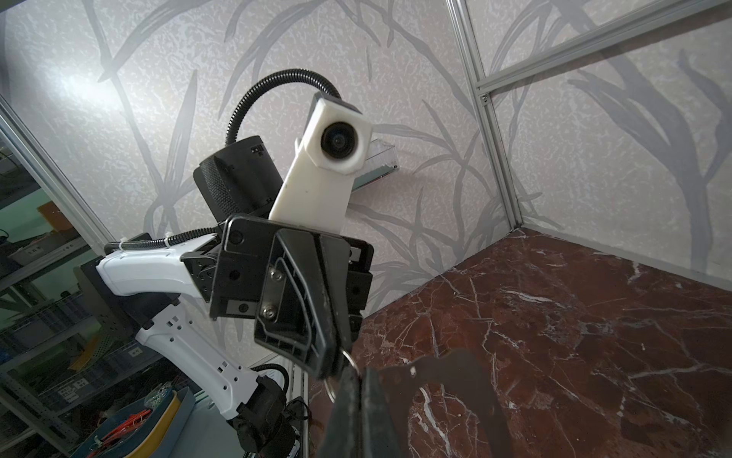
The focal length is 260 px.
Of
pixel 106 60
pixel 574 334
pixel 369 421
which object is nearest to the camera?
pixel 369 421

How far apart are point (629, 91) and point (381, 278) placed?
641 mm

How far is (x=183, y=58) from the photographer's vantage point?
0.587m

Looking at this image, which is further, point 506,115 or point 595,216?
point 506,115

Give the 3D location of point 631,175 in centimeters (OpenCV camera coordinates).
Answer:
(51.0, -9.6, 47.7)

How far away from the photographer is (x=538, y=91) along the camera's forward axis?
1.860ft

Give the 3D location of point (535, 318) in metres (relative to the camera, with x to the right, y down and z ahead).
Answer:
(0.343, 0.156, 0.492)

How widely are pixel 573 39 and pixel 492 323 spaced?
50.3 cm

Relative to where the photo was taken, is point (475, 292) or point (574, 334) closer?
point (574, 334)

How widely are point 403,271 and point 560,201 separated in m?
0.444

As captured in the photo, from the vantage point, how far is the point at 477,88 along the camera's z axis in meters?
0.696

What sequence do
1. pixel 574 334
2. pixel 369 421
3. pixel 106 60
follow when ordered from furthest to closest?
pixel 106 60
pixel 574 334
pixel 369 421

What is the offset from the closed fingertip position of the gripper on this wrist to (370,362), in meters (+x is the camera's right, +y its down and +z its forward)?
(0.034, 0.230, 0.496)

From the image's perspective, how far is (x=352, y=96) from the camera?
0.668 metres

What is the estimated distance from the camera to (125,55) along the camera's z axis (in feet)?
1.861

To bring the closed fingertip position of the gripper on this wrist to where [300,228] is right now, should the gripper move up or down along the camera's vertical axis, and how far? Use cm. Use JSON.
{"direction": "up", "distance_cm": 5.2}

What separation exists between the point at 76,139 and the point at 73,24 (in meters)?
0.220

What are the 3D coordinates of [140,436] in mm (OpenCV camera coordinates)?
(-514, 456, 610)

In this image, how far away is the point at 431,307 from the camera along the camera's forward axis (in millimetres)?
647

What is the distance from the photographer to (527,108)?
61.1cm

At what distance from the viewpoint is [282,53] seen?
0.619 m

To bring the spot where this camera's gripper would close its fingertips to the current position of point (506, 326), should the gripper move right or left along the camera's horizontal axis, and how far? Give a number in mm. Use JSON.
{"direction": "right", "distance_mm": 296}

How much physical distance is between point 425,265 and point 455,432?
47.2cm

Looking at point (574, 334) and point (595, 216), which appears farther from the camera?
point (595, 216)

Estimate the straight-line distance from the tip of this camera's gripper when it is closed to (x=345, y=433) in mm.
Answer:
31

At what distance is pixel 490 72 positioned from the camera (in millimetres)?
660

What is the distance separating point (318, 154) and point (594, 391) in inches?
18.94
